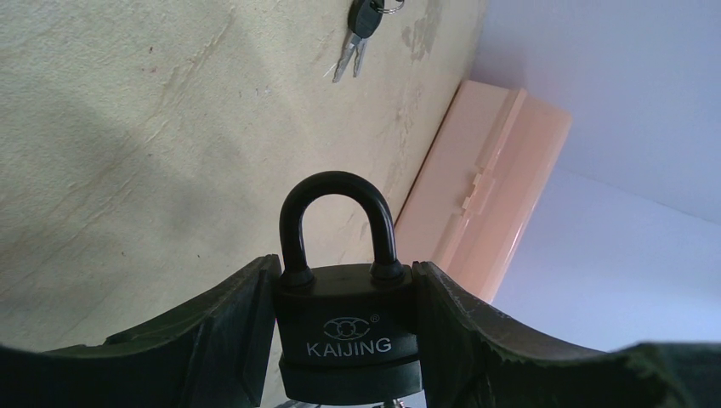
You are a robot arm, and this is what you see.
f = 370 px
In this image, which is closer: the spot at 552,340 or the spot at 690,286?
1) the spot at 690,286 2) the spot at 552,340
2) the spot at 552,340
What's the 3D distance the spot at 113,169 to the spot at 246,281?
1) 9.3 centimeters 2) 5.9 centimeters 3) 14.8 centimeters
2) 5.9 centimeters
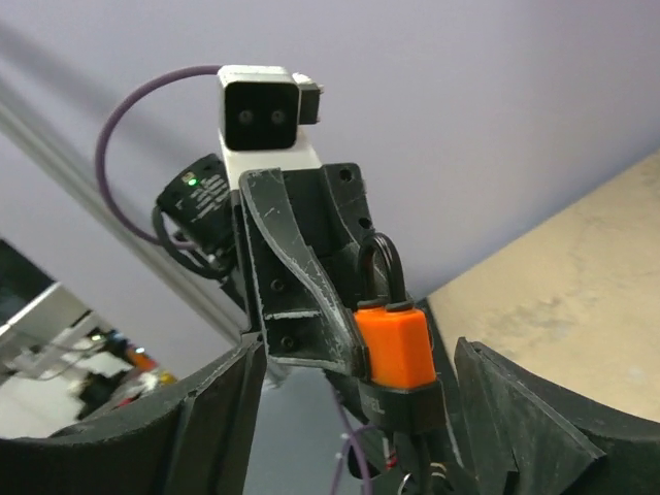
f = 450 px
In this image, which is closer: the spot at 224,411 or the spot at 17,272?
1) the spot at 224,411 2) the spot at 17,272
1) the spot at 224,411
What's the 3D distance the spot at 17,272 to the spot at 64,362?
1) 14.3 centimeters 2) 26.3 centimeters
2) 26.3 centimeters
